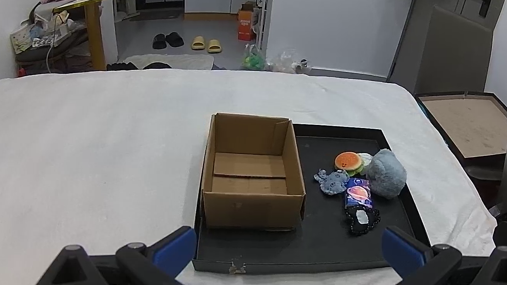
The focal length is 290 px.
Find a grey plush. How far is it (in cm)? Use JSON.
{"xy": [386, 175], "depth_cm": 54.3}
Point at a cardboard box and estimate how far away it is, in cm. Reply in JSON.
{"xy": [253, 180], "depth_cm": 56.2}
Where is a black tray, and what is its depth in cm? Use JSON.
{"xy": [321, 244], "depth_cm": 48.7}
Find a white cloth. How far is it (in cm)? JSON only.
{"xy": [94, 159], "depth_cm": 54.9}
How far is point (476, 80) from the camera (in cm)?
106.0
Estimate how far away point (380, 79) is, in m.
2.056
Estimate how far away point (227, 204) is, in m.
0.421
